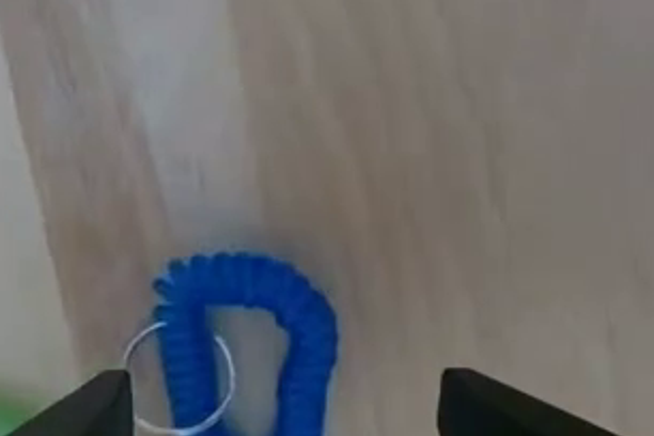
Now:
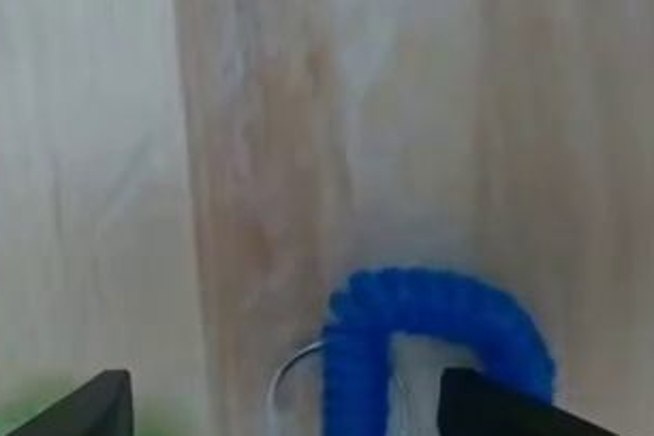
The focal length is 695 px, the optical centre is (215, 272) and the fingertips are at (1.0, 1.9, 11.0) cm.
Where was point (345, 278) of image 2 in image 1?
[164, 266]
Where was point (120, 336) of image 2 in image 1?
[1, 333]
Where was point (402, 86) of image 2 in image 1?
[190, 116]
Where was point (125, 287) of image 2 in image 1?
out of view
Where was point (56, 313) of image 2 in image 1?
out of view
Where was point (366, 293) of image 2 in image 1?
[183, 277]
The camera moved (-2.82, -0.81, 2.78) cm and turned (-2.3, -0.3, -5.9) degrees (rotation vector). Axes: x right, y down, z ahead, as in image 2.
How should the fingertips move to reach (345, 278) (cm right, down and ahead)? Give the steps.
Match in image 1: (164, 266)
Lens distortion: small
With the camera's turn undone = (164, 266) rotated by (2.3, 0.3, 5.9) degrees = (170, 233)
Shift in x = 170 − 345 = -175 px
Pixels from centre = 170 − 215 = -45 px
Depth = (focal length × move right − pixels from centre × move ahead) ÷ shift = (695 × (-2.82) − (-45) × 2.78) ÷ (-175) = (-1959.9 − (-125.1)) ÷ (-175) = -1834.8 ÷ (-175) = 10.5 cm
Right of the camera = (x − centre x) × depth ÷ focal length = (345 − 215) × 10.5 ÷ 695 = 2.0 cm
Down from the camera = (y − centre y) × depth ÷ focal length = (278 − 272) × 10.5 ÷ 695 = 0.1 cm
From the fingertips = (right, down, depth) − fingertips = (2.0, 0.1, 10.5) − (1.0, 1.9, 11.0) = (1.0, -1.8, -0.5) cm
Between the fingers? no
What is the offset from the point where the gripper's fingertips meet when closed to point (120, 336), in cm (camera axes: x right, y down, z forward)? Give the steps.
Match in image 1: (1, 333)
Lens distortion: small
With the camera's turn undone = (1, 333) rotated by (2.3, 0.3, 5.9) degrees = (2, 283)
Shift in x = 2 − 120 = -118 px
Pixels from centre = 2 − 215 = -213 px
Depth = (focal length × move right − pixels from centre × move ahead) ÷ shift = (695 × (-2.82) − (-213) × 2.78) ÷ (-118) = (-1959.9 − (-592.14)) ÷ (-118) = -1367.76 ÷ (-118) = 11.6 cm
Right of the camera = (x − centre x) × depth ÷ focal length = (120 − 215) × 11.6 ÷ 695 = -1.6 cm
Down from the camera = (y − centre y) × depth ÷ focal length = (336 − 272) × 11.6 ÷ 695 = 1.1 cm
From the fingertips = (right, down, depth) − fingertips = (-1.6, 1.1, 11.6) − (1.0, 1.9, 11.0) = (-2.6, -0.8, 0.6) cm
Between the fingers? maybe
